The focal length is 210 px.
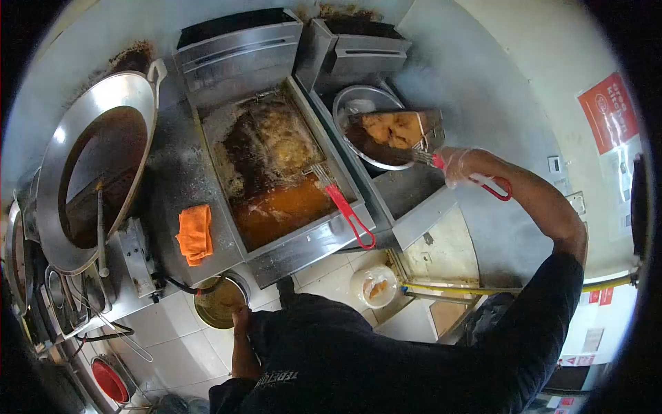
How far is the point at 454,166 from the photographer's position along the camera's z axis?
0.32m

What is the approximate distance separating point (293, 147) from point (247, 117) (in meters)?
0.21

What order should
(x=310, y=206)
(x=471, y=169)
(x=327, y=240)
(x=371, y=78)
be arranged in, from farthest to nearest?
(x=371, y=78) → (x=310, y=206) → (x=327, y=240) → (x=471, y=169)

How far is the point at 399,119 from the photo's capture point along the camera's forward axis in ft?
2.03

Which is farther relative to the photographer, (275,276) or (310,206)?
(310,206)

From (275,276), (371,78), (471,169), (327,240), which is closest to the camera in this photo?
(471,169)

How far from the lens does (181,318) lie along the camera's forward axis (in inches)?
42.33

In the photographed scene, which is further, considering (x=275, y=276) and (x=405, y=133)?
(x=405, y=133)

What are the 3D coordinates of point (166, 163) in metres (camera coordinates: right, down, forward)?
(-0.565, -0.164, 0.602)

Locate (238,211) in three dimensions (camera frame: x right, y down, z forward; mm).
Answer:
(-260, 9, 617)

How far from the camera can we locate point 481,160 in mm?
272

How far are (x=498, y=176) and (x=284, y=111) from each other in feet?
2.30

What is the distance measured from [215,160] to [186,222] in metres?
0.23

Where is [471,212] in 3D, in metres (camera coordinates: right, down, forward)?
(0.722, 0.020, 0.857)

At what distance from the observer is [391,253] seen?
1.47 metres

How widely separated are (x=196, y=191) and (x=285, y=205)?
30.4cm

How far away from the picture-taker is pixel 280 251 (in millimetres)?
564

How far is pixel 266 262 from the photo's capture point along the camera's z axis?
1.787 ft

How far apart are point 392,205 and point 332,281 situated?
2.816 ft

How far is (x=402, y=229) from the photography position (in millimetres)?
664

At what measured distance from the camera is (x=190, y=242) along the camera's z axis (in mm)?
531

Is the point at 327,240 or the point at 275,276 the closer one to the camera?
the point at 275,276

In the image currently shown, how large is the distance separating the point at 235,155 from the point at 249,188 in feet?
0.42
